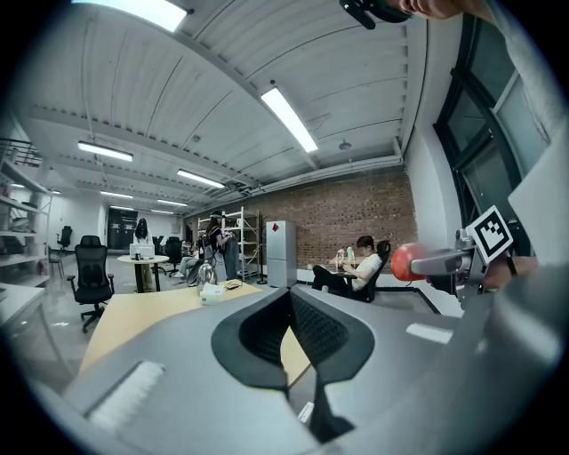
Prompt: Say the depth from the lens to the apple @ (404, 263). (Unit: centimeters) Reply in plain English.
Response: The distance between the lens and the apple @ (404, 263) is 18.9 centimeters.

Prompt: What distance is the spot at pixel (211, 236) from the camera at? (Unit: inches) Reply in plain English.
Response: The spot at pixel (211, 236) sits 80.6 inches from the camera.

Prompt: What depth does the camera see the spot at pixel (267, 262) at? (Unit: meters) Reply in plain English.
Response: In this image, the depth of the spot at pixel (267, 262) is roughly 2.945 meters.

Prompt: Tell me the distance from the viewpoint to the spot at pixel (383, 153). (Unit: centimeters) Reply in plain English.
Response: Along the camera's viewing axis, the spot at pixel (383, 153) is 231.6 centimeters out.

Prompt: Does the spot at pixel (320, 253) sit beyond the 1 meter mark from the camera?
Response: Yes.

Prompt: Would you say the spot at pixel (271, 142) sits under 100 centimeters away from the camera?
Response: No.

